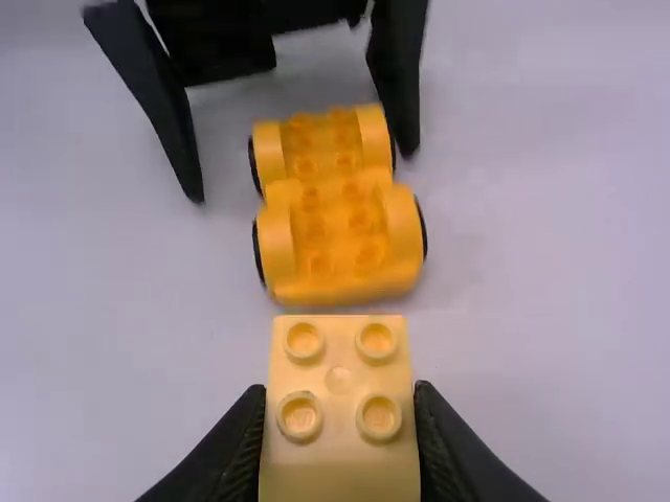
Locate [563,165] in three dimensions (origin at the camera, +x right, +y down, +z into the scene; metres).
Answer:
(0.105, -0.042, 0.188)

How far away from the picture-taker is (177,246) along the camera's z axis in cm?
17.8

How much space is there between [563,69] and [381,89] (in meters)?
0.110

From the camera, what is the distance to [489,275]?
0.158 meters

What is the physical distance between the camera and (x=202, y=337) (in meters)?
0.153

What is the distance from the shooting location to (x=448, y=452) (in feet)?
0.207

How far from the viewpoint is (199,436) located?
13.3 centimetres

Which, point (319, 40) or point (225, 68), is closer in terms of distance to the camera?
point (225, 68)

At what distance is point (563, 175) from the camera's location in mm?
185

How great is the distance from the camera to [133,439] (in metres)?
0.133

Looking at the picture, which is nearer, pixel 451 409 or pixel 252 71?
pixel 451 409

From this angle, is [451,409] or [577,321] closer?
[451,409]

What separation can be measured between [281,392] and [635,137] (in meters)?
0.207

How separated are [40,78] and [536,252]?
0.310 m

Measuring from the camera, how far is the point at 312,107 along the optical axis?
8.87 inches

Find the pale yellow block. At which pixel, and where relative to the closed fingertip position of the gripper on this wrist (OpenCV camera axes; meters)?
(339, 465), offset (0.000, 0.007, -0.013)

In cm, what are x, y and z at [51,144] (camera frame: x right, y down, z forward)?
(-15.7, -6.1, 22.4)

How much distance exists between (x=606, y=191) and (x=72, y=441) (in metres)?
0.228
